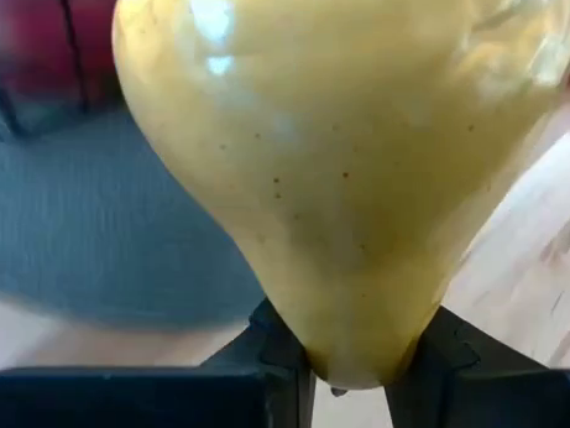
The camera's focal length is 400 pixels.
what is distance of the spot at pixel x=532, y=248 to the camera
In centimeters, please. 24.1 cm
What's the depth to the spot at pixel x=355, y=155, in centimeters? 5.1 cm
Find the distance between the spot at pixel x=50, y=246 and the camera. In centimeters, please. 17.5 cm
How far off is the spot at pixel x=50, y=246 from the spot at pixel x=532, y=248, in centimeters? 26.3 cm
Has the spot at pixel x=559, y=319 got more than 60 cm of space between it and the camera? no
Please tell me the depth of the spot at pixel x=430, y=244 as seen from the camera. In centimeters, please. 6.0 cm
